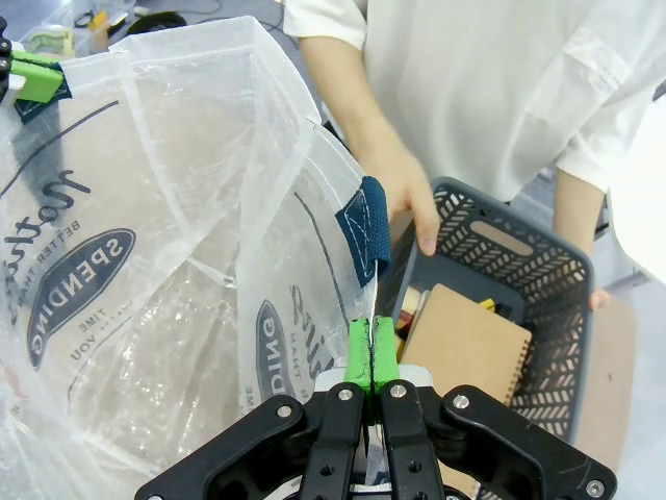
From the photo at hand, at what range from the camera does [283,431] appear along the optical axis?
94 millimetres

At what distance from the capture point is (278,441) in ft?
0.308

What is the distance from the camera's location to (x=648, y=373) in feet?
3.203

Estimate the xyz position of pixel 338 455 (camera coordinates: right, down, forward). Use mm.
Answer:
(0, 49, 85)

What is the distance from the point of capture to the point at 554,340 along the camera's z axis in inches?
18.58

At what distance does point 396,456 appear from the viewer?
0.271 ft

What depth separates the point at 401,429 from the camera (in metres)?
0.091

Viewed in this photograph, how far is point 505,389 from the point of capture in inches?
17.30

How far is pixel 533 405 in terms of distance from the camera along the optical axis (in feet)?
1.431

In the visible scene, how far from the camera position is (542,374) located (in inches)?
17.99
